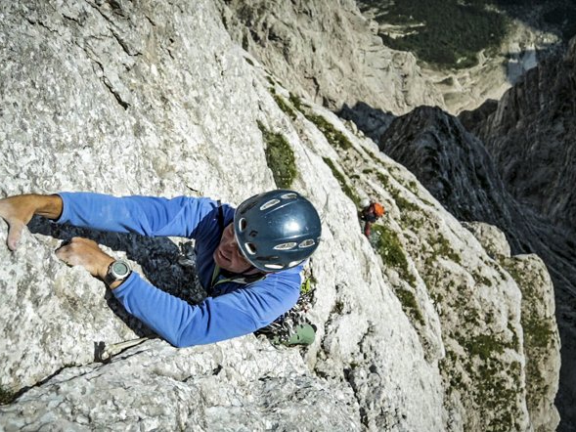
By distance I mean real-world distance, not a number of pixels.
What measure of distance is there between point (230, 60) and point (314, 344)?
8.29 m

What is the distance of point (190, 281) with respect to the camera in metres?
9.41

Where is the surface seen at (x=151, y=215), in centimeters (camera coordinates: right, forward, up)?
(-214, 783, 1)

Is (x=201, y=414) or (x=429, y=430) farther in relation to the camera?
(x=429, y=430)

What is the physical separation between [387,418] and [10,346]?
9.41 meters

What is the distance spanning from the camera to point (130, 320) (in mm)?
7712

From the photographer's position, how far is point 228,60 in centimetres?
1439

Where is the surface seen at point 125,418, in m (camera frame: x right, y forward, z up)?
(-1.97, 6.09, -2.47)

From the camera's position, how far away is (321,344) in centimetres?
1239

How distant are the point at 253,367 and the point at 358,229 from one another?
9.68 m

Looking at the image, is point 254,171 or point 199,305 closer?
point 199,305

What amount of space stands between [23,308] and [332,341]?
7.94 meters

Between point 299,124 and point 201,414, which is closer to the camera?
point 201,414

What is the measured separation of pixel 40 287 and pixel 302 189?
387 inches

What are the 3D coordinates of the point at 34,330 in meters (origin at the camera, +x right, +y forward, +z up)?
(-3.27, 6.45, -1.48)

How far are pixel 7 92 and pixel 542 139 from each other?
84.9 metres

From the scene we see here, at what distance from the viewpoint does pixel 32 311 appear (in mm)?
6505

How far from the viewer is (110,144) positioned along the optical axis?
908 centimetres

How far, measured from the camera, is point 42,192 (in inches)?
294

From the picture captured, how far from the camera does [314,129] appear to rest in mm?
22921

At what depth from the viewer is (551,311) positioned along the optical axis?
28035mm

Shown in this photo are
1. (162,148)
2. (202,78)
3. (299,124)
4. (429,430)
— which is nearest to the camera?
(162,148)

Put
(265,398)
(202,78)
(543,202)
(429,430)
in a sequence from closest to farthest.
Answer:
(265,398) < (202,78) < (429,430) < (543,202)
